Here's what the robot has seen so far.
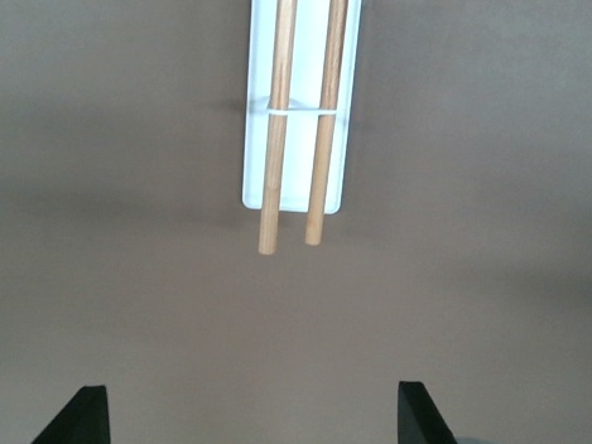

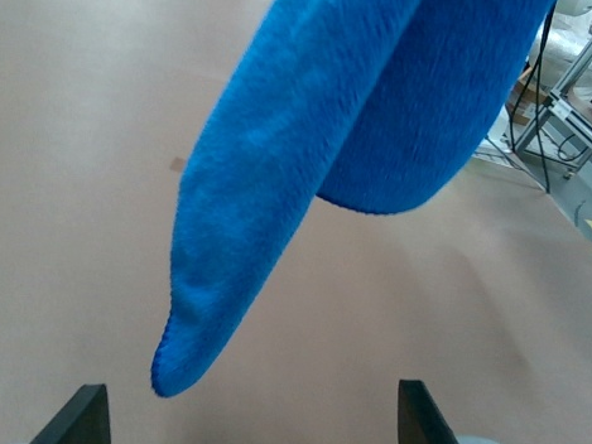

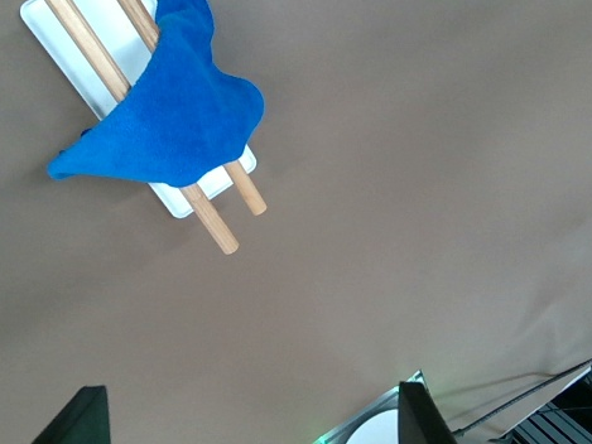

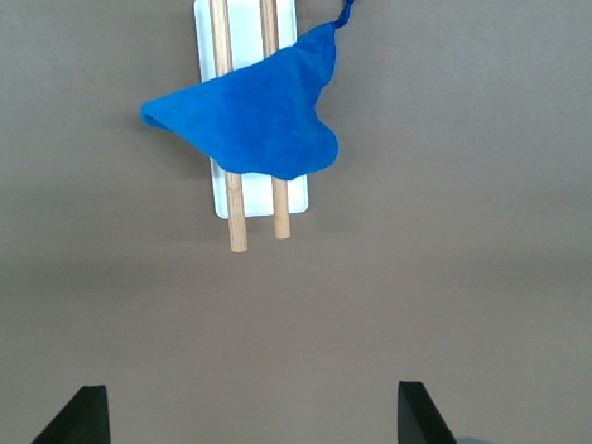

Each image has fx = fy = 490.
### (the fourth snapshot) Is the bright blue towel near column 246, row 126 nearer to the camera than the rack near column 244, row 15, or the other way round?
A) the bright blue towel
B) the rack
A)

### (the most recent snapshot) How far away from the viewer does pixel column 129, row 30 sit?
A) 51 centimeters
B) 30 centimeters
A)

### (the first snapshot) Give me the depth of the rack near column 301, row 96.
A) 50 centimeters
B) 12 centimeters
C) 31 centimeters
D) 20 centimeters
A)

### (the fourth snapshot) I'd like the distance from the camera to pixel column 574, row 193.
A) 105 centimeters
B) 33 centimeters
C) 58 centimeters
C)

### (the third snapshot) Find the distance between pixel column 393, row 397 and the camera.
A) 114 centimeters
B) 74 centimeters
B)

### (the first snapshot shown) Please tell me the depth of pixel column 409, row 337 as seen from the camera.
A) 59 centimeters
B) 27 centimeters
A)

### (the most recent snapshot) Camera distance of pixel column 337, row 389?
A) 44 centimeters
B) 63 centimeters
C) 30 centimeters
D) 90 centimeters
B)

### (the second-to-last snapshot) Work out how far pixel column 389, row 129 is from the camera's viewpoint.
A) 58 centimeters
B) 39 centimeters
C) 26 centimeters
A)

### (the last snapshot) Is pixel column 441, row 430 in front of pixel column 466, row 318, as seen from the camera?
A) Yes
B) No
A)

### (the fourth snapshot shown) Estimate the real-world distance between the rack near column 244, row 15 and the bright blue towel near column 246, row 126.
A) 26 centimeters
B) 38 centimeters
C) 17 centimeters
C)

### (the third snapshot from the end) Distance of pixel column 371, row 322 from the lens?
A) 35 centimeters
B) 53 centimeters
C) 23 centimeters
B)

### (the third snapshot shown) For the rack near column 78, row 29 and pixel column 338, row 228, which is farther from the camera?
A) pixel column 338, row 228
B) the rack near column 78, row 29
A)

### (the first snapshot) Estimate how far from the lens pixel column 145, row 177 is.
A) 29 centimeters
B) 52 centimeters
B)

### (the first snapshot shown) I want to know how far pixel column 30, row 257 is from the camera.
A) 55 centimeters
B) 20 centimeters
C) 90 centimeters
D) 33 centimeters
A)

